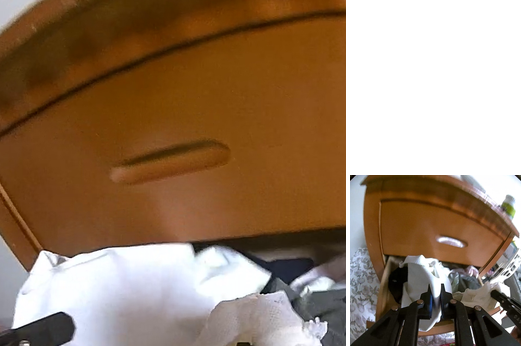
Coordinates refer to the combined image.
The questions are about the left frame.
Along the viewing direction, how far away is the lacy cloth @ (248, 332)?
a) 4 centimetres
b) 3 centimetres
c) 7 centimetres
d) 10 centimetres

d) 10 centimetres

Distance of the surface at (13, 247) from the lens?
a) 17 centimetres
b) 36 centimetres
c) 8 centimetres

b) 36 centimetres

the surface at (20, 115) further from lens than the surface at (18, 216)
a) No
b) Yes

a) No

